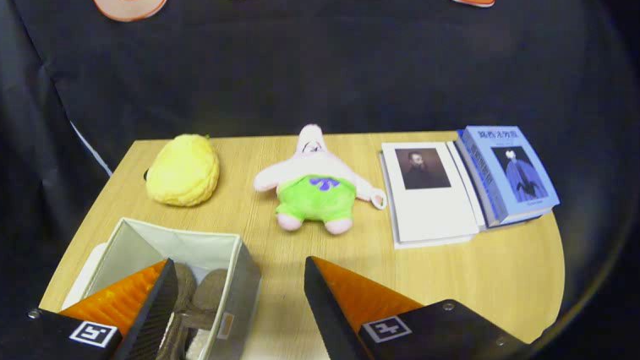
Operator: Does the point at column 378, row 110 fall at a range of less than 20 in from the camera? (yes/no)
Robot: no
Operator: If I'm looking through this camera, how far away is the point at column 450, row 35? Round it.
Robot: approx. 21 in
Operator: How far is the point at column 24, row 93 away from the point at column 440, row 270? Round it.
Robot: approx. 49 in
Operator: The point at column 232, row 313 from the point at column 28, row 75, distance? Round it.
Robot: approx. 39 in
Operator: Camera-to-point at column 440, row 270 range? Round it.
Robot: approx. 18 in
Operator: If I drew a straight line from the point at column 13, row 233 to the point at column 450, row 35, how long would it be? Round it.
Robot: approx. 55 in
